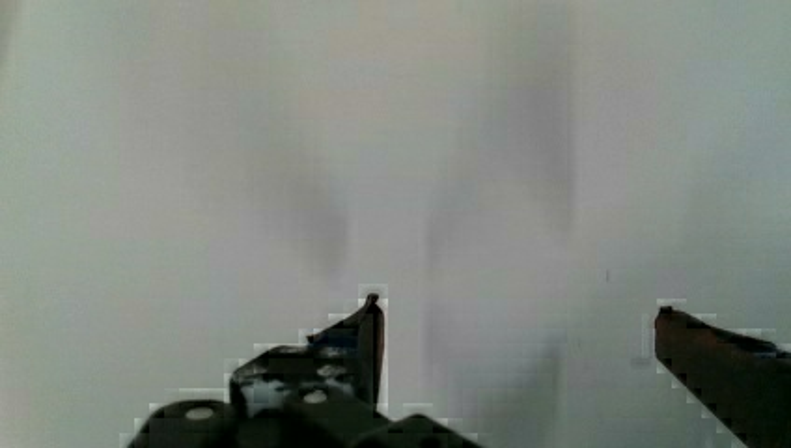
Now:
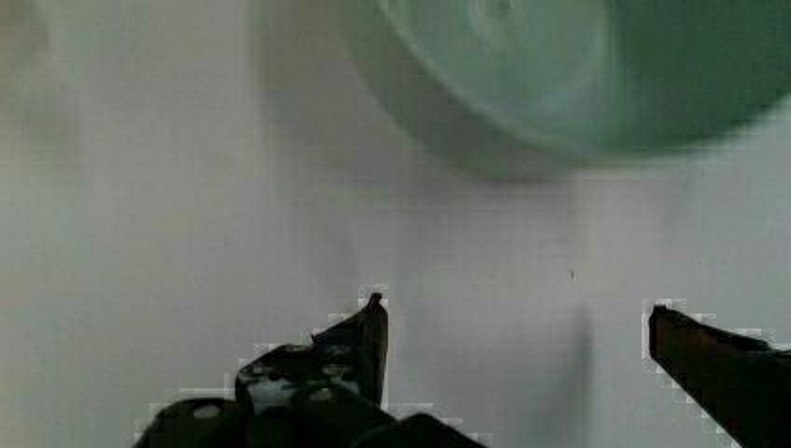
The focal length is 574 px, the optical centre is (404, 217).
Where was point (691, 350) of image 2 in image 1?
on the gripper
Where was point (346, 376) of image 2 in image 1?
on the gripper
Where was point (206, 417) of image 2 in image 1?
on the gripper
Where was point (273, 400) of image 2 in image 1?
on the gripper
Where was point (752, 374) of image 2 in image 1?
on the gripper
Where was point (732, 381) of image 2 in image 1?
on the gripper
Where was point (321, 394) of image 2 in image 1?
on the gripper
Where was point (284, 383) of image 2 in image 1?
on the gripper
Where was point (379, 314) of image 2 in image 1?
on the gripper
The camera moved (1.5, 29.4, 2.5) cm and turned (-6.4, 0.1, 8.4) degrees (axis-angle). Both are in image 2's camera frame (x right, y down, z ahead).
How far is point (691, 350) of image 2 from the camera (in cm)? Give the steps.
In image 1: it moves with the camera, so can't triangulate
Depth by eye: about 15.0 cm
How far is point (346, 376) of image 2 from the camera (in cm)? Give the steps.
In image 1: it moves with the camera, so can't triangulate
Depth by eye: about 11.4 cm
